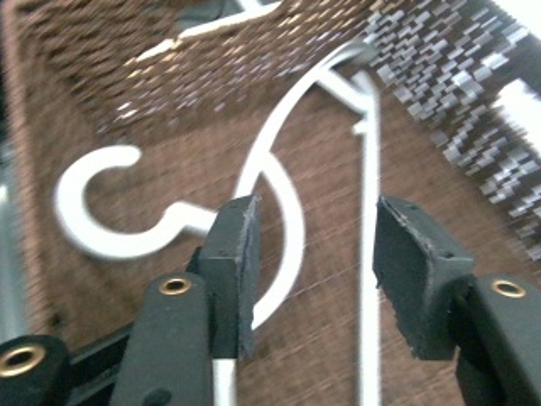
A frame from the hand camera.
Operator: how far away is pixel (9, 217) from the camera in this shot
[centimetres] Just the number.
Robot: 105.1
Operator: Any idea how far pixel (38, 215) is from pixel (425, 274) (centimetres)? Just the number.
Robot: 14.1
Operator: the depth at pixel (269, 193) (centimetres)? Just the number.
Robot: 26.7
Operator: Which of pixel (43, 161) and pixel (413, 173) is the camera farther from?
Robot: pixel (413, 173)
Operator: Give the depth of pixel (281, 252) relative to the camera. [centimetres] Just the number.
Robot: 25.0
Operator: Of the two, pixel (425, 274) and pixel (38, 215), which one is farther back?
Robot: pixel (38, 215)
